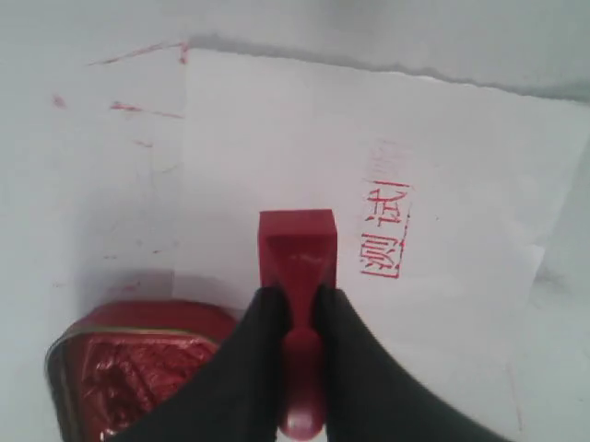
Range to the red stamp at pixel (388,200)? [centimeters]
About 18.1 centimeters.
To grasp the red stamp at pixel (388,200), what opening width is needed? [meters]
About 0.018 meters.
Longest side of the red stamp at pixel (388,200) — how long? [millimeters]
About 41 millimeters.
